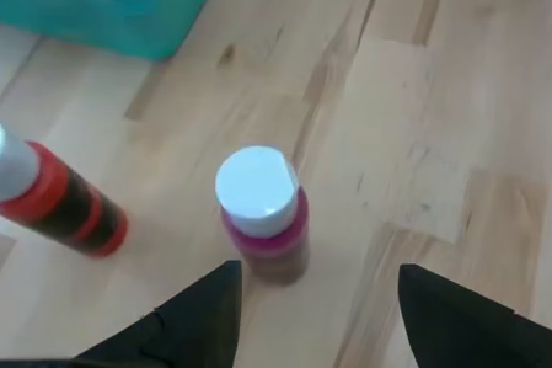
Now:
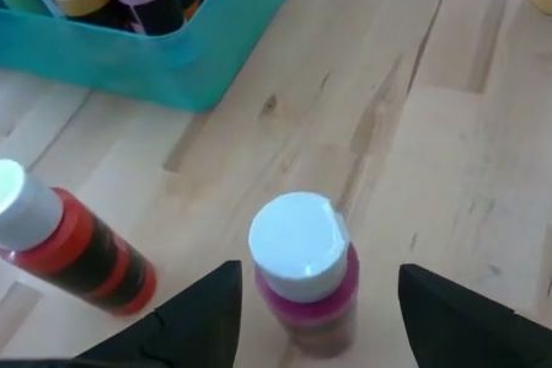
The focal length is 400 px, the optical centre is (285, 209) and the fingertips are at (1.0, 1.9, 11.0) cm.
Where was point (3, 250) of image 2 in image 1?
out of view
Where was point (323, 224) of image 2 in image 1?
[278, 175]
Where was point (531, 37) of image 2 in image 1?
out of view
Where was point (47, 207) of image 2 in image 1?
[25, 161]
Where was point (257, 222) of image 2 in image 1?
[222, 172]
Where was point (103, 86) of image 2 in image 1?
[55, 32]
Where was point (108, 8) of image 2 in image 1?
out of view
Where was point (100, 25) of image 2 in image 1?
out of view
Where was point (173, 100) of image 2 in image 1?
[131, 49]
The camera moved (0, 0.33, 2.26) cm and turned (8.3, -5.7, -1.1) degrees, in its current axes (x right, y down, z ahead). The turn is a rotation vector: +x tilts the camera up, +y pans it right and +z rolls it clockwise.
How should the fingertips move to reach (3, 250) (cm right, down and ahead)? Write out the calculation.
Same point in image 1: out of view, so can't triangulate
Depth by eye ~ 14.4 cm
Right of the camera = (x - centre x) * depth / focal length = (3 - 285) * 14.4 / 400 = -10.2 cm
Down from the camera = (y - centre y) * depth / focal length = (250 - 209) * 14.4 / 400 = 1.5 cm
Offset = (right, down, depth) - fingertips = (-10.2, 1.5, 14.4) - (1.0, 1.9, 11.0) = (-11.2, -0.4, 3.4) cm
Between the fingers? no
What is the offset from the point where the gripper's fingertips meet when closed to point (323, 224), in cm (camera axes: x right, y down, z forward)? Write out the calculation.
Same point in image 1: (278, 175)
Lens distortion: small
With the camera's turn undone = (278, 175) rotated by (-8.3, 5.7, 1.1) degrees = (318, 233)
Shift in y = 233 - 224 = 9 px, too small to triangulate
Depth by eye ~ 10.7 cm
Right of the camera = (x - centre x) * depth / focal length = (323 - 285) * 10.7 / 400 = 1.0 cm
Down from the camera = (y - centre y) * depth / focal length = (224 - 209) * 10.7 / 400 = 0.4 cm
Offset = (right, down, depth) - fingertips = (1.0, 0.4, 10.7) - (1.0, 1.9, 11.0) = (0.0, -1.5, -0.3) cm
Between the fingers? maybe
